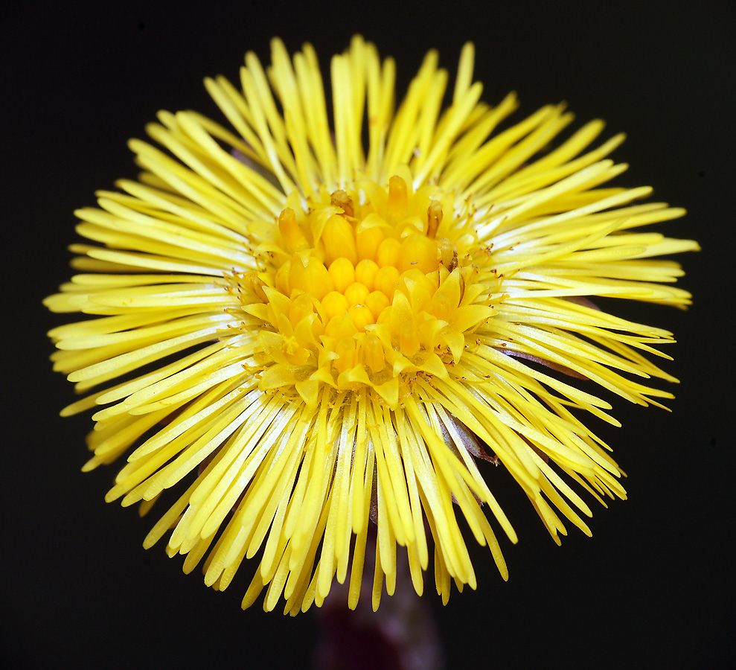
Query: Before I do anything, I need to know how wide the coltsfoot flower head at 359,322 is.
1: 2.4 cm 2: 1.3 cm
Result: 1: 2.4 cm
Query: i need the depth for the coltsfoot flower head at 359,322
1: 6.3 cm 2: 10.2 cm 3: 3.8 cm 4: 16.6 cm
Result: 3: 3.8 cm
